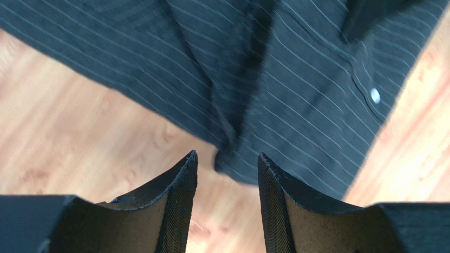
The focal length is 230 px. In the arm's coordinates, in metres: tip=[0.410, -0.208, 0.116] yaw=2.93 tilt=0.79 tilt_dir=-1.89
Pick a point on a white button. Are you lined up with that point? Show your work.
White button: at (374, 92)
Spot straight below the gripper: (218, 138)
Offset right in the picture ≈ 0.157 m
Offset up in the picture ≈ 0.049 m
Picture right, in the arm's axes = (cos(yaw), sin(yaw)) = (cos(2.93), sin(2.93)) = (-0.978, 0.210)
Picture up, in the arm's axes = (-sin(yaw), cos(yaw)) = (-0.210, -0.978)
Move = offset right · picture right + offset up · picture up = 0.157 · (-0.978, 0.210) + 0.049 · (-0.210, -0.978) = (-0.164, -0.015) m
Target = tip + move = (0.410, -0.208) + (-0.164, -0.015) = (0.246, -0.223) m
Length of the move = √((-0.164)² + (-0.015)²) = 0.165 m
Lined up (within 0.02 m)? 0.165 ≥ 0.02, so no
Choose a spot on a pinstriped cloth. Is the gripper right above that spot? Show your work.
Pinstriped cloth: at (244, 67)
Spot straight below the gripper: (218, 138)
Offset right in the picture ≈ 0.024 m
Offset up in the picture ≈ 0.071 m
Picture right, in the arm's axes = (cos(yaw), sin(yaw)) = (cos(2.93), sin(2.93)) = (-0.978, 0.210)
Picture up, in the arm's axes = (-sin(yaw), cos(yaw)) = (-0.210, -0.978)
Move = offset right · picture right + offset up · picture up = 0.024 · (-0.978, 0.210) + 0.071 · (-0.210, -0.978) = (-0.038, -0.064) m
Target = tip + move = (0.410, -0.208) + (-0.038, -0.064) = (0.372, -0.272) m
Length of the move = √((-0.038)² + (-0.064)²) = 0.074 m
Lined up (within 0.02 m)? 0.074 ≥ 0.02, so no
